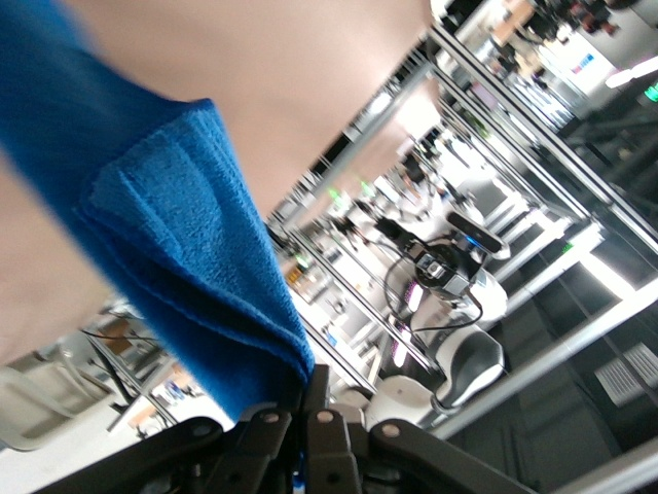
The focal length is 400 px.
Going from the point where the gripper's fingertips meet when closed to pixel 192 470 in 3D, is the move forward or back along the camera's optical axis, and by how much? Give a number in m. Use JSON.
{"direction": "back", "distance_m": 0.057}

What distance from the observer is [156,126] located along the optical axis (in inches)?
6.88

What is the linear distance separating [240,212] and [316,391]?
0.084m

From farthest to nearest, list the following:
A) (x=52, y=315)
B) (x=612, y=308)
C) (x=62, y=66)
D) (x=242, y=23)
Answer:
(x=612, y=308), (x=52, y=315), (x=242, y=23), (x=62, y=66)

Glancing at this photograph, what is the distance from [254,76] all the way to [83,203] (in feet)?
2.158

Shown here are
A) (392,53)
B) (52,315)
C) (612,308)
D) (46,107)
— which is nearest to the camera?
(46,107)

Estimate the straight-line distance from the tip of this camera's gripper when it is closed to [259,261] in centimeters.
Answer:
6.1

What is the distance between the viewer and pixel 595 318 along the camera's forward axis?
1.388 metres

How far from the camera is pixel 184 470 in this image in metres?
0.103

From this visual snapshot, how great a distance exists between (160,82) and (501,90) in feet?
4.029

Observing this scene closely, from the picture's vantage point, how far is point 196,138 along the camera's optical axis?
0.595 ft

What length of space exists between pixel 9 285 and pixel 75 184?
631 mm

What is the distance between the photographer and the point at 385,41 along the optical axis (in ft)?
3.702

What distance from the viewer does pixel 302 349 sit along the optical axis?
15.0 centimetres

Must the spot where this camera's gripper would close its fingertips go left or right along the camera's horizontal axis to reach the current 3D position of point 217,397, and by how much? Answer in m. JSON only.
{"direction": "left", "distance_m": 0.034}

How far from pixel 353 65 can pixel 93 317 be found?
94.7 centimetres

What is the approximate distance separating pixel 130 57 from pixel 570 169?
1.346 meters

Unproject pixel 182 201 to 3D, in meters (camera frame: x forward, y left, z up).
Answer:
(0.166, 0.062, 0.021)

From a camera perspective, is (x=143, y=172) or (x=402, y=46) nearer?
(x=143, y=172)

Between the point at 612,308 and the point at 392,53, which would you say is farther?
the point at 612,308

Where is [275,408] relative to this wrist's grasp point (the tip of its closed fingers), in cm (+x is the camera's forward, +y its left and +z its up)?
(-4.2, 0.7, 1.4)

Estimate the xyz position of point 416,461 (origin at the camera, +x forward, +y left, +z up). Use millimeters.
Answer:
(97, -21, -52)

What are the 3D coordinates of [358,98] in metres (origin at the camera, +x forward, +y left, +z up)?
(1.358, -0.089, 0.522)

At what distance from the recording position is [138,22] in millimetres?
446

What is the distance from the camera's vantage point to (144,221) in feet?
0.490

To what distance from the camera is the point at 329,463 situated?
0.296ft
